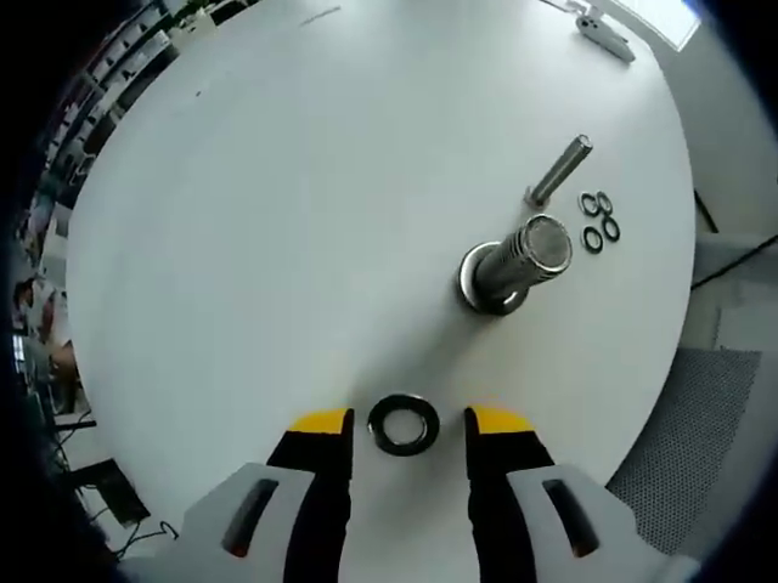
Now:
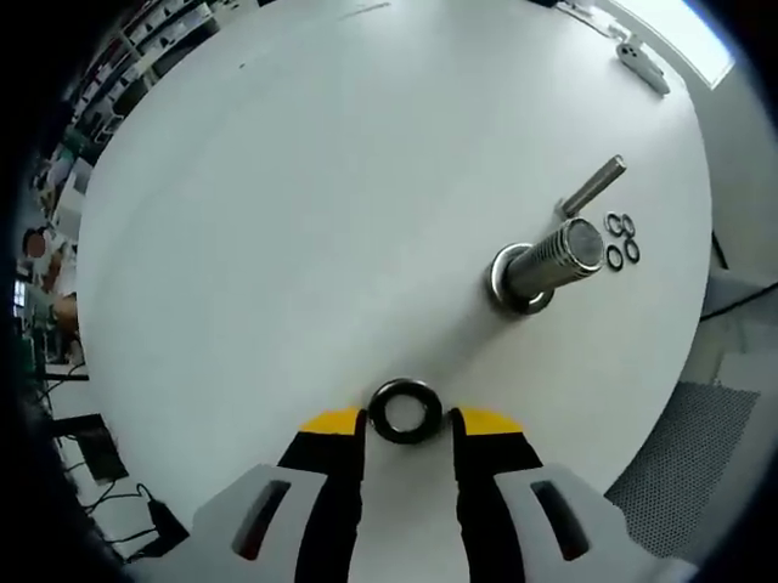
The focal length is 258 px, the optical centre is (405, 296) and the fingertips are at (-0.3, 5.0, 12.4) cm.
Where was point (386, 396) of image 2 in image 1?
[383, 411]
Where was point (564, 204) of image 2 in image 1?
[533, 192]
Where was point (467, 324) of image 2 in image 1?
[447, 331]
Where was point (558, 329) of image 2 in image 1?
[543, 322]
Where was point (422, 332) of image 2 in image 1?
[405, 343]
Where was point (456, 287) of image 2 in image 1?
[429, 294]
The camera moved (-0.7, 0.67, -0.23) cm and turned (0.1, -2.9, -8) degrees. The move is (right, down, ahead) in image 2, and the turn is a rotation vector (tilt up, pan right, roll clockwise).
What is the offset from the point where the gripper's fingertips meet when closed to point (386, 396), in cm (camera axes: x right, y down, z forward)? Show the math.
Same point in image 1: (383, 411)
Lens distortion: too large to triangulate
Estimated depth ≈ 12.3 cm
Right of the camera ≈ -0.9 cm
Down from the camera ≈ 5.0 cm
Offset = (right, down, depth) − fingertips = (-0.9, 5.0, 12.3) − (-0.3, 5.0, 12.4) = (-0.6, 0.0, -0.1) cm
If I closed now, would that point be between the fingertips? yes
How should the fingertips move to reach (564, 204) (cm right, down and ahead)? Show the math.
Same point in image 1: (533, 192)
Lens distortion: too large to triangulate
Estimated depth ≈ 13.1 cm
Right of the camera ≈ 9.9 cm
Down from the camera ≈ -5.7 cm
Offset = (right, down, depth) − fingertips = (9.9, -5.7, 13.1) − (-0.3, 5.0, 12.4) = (10.2, -10.7, 0.7) cm
If I closed now, would that point be between the fingertips? no
